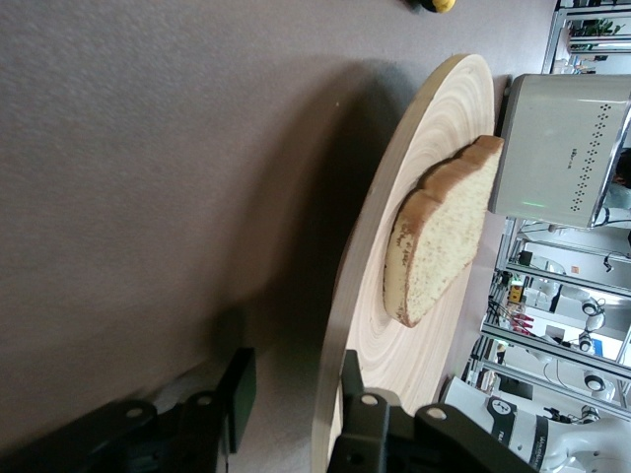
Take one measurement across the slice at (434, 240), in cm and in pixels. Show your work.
Real size ≈ 12.8 cm
Opposite edges: (413, 326), (455, 156)
Size in the image = √((455 - 413)² + (326 - 156)²) = 175 px
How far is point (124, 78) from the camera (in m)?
0.094
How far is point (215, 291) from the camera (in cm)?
14.0
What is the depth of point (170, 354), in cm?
12.7
